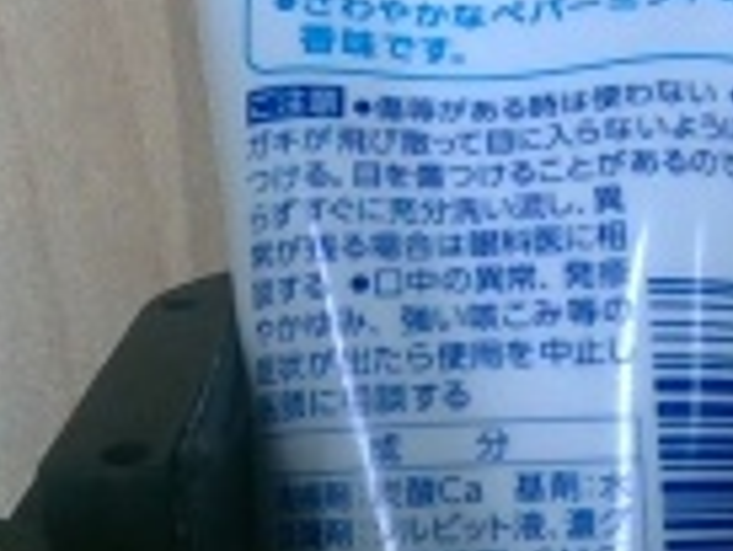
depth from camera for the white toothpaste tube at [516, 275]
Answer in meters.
0.082 m
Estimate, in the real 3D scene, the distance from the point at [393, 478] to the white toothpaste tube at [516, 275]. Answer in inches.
0.7 in
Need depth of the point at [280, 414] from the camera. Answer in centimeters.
8.5 cm
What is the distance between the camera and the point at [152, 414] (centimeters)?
7.8 cm
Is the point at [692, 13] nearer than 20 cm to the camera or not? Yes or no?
Yes
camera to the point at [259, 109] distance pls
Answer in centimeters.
8.8 cm
